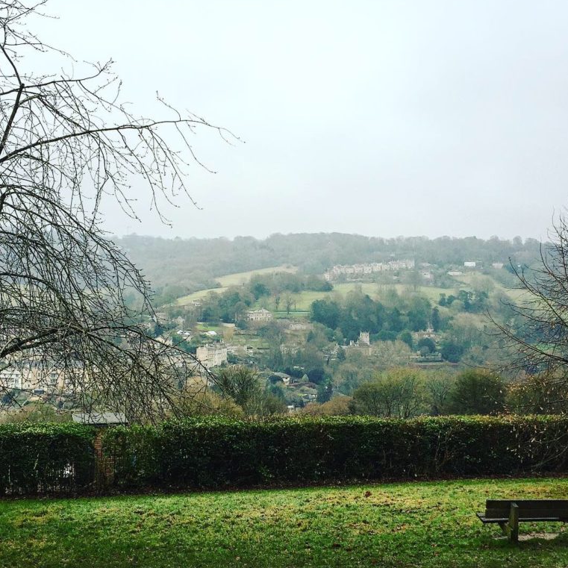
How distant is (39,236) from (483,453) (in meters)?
13.6

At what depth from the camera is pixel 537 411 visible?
1910 cm

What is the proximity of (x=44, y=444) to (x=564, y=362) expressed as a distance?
11.3 metres

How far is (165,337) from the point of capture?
7.77 meters

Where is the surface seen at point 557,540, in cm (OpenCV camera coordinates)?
(380, 358, 832)

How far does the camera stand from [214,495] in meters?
13.2

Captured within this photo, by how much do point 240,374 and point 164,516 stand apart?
1751 centimetres

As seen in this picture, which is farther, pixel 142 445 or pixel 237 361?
pixel 237 361

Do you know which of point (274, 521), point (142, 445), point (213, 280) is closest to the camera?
point (274, 521)

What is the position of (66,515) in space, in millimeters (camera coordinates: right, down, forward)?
(-3748, 3978, 10110)

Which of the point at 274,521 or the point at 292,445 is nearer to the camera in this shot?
the point at 274,521

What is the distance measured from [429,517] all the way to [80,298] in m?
6.72

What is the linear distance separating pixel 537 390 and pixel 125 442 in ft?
31.3

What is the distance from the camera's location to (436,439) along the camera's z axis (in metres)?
16.2

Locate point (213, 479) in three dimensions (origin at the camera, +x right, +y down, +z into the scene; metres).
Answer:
(-1.76, 4.85, 14.63)

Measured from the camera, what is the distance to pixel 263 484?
14936mm

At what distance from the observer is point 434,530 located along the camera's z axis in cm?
887

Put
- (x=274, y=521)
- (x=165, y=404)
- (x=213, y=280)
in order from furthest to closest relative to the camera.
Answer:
(x=213, y=280) > (x=274, y=521) > (x=165, y=404)

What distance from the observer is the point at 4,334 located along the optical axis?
23.5 ft

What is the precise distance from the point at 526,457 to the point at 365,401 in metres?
20.4

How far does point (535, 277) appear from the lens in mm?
14215

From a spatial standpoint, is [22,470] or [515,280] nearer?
[22,470]

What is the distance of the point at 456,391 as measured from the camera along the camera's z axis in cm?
3004
